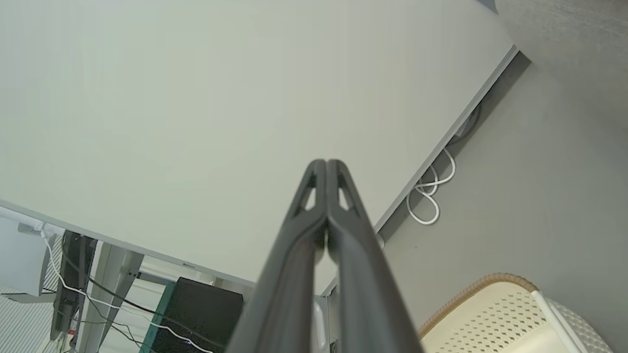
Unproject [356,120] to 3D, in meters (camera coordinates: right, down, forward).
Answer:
(0.098, -0.131, 0.726)

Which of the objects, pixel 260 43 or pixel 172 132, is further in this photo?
pixel 172 132

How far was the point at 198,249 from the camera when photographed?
926mm

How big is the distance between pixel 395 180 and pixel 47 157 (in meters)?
0.843

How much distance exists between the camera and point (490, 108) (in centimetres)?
75.4

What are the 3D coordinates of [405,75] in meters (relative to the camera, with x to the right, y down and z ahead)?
(0.201, -0.223, 0.673)

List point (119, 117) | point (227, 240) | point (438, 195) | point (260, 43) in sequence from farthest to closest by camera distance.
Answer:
point (227, 240) > point (438, 195) > point (119, 117) > point (260, 43)

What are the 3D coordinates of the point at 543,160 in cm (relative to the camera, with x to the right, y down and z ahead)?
(44.0, -2.9, 58.0)

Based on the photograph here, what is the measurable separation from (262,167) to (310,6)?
1.256ft

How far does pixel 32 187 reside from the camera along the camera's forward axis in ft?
2.603

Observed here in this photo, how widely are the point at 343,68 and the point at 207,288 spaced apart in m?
2.133

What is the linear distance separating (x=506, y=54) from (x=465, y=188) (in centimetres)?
31.7

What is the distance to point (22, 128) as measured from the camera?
2.322 feet

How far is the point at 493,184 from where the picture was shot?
0.671 meters

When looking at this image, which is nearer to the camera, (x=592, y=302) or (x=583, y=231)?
(x=592, y=302)

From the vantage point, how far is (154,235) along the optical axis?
35.09 inches

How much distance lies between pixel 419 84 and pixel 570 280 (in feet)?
1.494

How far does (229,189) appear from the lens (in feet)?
2.690

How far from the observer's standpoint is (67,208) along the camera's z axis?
83.2 centimetres

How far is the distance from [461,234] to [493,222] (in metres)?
0.085

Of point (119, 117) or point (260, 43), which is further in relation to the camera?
point (119, 117)

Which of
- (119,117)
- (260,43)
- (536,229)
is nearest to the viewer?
(536,229)

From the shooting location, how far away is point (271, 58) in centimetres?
64.4
